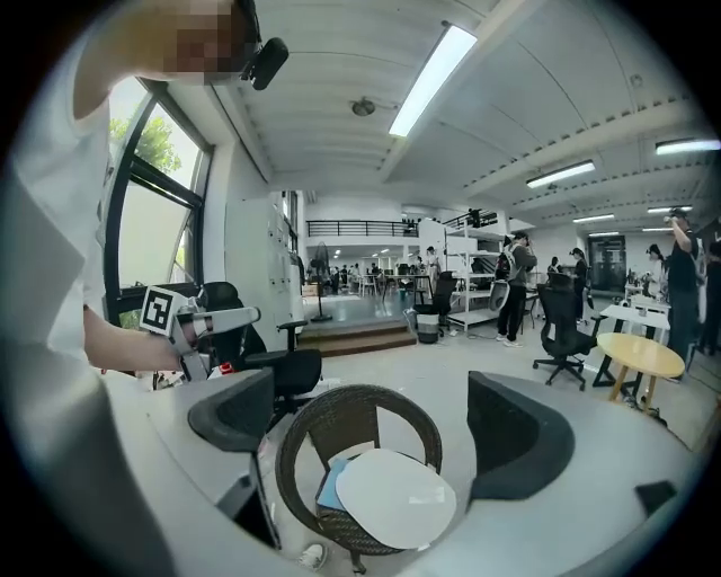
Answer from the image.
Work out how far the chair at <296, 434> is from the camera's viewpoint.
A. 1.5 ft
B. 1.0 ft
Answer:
A
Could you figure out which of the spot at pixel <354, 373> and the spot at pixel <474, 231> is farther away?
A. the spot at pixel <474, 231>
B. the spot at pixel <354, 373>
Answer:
A
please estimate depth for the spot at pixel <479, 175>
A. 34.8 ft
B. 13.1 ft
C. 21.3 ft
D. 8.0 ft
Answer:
D
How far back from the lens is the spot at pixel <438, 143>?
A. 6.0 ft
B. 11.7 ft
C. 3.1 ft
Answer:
A
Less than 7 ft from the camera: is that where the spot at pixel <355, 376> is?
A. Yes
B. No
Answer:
A
